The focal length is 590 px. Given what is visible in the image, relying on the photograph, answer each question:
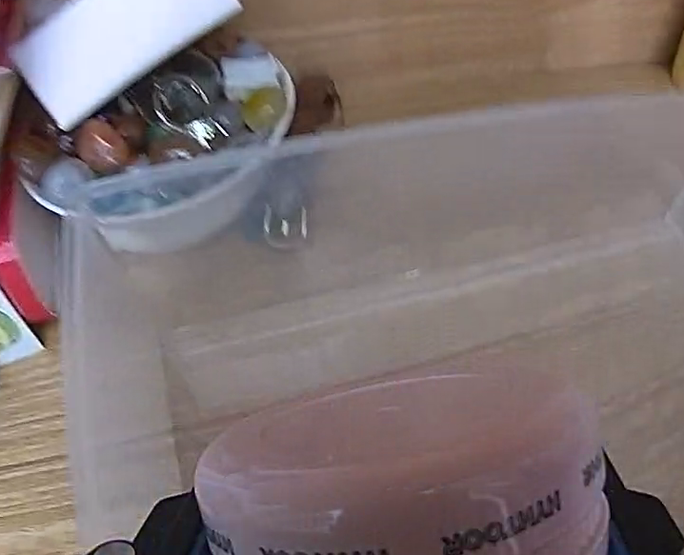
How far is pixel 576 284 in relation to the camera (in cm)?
24.2

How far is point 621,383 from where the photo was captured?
21.4 cm

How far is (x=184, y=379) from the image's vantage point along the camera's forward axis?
8.58 inches

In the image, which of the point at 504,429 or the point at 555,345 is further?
the point at 555,345

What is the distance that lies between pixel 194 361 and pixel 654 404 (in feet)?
0.61

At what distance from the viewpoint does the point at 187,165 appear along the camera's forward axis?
188mm

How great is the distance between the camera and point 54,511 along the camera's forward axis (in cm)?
18.4

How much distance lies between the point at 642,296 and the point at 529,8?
144 mm

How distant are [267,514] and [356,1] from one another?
0.22m

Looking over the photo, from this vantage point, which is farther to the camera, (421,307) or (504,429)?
(421,307)

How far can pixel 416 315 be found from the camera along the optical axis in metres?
0.23

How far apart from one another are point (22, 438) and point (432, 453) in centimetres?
19.4

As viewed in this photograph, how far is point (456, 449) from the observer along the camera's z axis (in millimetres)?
70

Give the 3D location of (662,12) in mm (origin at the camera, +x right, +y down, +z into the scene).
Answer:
(162, -141, 249)

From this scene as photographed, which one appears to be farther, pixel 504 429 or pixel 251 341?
pixel 251 341

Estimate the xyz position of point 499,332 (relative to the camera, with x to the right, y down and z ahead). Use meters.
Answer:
(0.063, 0.022, 0.228)

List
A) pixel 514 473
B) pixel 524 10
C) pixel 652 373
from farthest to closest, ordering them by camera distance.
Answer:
pixel 524 10 > pixel 652 373 > pixel 514 473

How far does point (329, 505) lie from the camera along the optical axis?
0.222ft

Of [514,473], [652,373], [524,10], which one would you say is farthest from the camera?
[524,10]

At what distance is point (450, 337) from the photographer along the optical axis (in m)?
0.23

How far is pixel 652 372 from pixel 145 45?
228 mm

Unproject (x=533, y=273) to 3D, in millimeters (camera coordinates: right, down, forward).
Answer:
(83, -2, 245)

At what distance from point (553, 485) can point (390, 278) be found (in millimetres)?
175
